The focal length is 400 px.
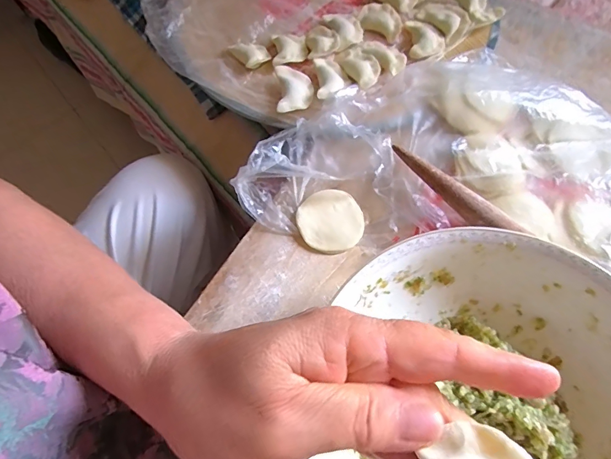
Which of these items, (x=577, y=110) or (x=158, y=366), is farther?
(x=577, y=110)

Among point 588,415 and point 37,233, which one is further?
point 588,415

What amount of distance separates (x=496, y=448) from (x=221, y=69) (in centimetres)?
38.7

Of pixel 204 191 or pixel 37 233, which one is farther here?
pixel 204 191

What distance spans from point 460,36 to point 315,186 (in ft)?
0.76

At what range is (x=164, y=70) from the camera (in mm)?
565

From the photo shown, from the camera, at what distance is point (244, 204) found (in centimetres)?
33.3

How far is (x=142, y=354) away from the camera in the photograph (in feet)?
0.53

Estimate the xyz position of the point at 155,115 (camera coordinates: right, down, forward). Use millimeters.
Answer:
(-221, -169, 583)

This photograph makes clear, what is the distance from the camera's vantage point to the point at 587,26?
1.455 feet

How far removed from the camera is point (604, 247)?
296 mm

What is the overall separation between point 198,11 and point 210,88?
4.73 inches

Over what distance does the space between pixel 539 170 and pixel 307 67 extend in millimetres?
237

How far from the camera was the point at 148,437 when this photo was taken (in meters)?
0.19

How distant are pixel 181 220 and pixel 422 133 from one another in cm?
27.9

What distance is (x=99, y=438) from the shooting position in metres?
0.19

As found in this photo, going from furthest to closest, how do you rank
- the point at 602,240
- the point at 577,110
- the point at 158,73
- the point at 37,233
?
the point at 158,73 → the point at 577,110 → the point at 602,240 → the point at 37,233

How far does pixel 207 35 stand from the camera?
440 millimetres

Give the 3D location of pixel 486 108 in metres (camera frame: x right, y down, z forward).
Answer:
(0.156, -0.104, 0.341)

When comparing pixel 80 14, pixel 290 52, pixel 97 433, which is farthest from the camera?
pixel 80 14

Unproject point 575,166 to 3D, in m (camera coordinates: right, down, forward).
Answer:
(0.226, -0.053, 0.330)

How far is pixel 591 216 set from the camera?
306mm

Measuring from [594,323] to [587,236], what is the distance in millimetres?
75
